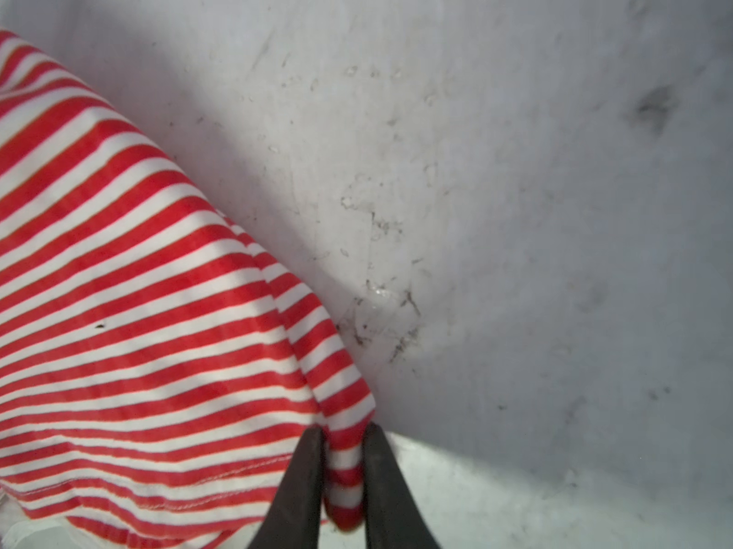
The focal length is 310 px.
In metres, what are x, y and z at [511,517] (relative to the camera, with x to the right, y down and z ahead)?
(0.041, 0.066, 0.096)

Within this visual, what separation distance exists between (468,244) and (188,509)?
0.14 m

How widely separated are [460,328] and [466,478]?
4.5 centimetres

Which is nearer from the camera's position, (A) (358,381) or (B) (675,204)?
(B) (675,204)

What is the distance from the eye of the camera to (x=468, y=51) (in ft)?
0.25

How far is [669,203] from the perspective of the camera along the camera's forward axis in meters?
0.07

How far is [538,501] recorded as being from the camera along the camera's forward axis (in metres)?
0.09

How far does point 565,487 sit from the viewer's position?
9.0 centimetres

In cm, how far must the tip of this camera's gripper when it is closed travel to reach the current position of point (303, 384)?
1.9

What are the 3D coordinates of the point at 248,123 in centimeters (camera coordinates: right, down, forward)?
(-3.9, -4.6, 9.7)

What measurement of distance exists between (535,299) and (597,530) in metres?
0.06

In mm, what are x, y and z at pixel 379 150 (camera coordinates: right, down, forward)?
(3, -33, 87)

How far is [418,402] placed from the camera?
0.10 metres

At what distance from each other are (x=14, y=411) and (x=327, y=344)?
6.71 inches

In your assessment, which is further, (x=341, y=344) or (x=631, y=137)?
(x=341, y=344)

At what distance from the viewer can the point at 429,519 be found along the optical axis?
0.10m

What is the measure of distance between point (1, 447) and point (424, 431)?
0.715ft

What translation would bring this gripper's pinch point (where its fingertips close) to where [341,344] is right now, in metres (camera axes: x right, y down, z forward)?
(0.001, -0.028, 0.001)

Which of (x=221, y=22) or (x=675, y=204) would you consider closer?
(x=675, y=204)

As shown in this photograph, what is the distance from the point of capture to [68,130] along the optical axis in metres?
0.09

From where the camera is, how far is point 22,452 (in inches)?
5.73

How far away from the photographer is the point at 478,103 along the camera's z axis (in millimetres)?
78

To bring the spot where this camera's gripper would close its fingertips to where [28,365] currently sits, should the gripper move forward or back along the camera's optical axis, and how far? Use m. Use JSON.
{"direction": "forward", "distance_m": 0.028}

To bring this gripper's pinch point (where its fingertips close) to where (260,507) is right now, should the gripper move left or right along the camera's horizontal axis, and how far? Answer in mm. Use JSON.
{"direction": "left", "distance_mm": 29}
